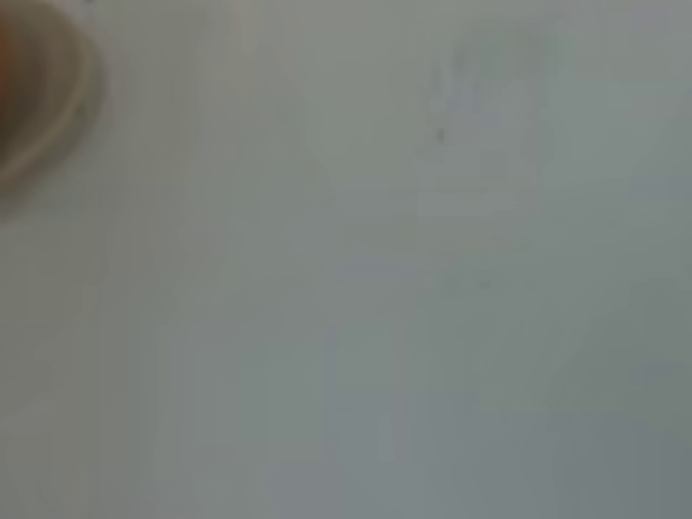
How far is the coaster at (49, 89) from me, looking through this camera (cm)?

Maybe 53.5cm.

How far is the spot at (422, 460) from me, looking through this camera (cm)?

Maybe 40.6cm.

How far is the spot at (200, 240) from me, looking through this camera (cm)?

Maybe 48.0cm.

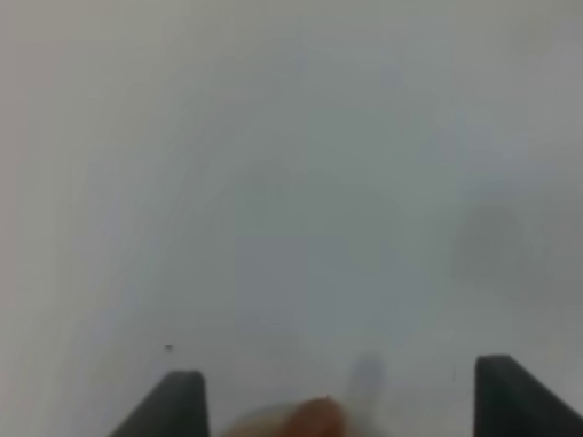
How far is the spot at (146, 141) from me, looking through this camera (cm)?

Maybe 32.2cm.

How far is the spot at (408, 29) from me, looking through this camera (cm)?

Maybe 29.0cm.

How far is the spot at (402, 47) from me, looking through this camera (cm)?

Maybe 28.9cm.

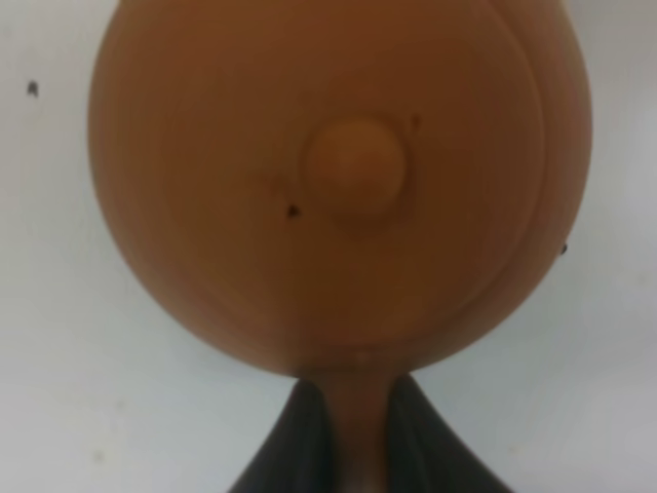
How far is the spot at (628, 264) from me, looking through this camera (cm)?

Maybe 18.8cm.

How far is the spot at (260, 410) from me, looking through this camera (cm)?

Maybe 19.5cm.

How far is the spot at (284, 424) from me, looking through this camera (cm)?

Maybe 9.7cm.

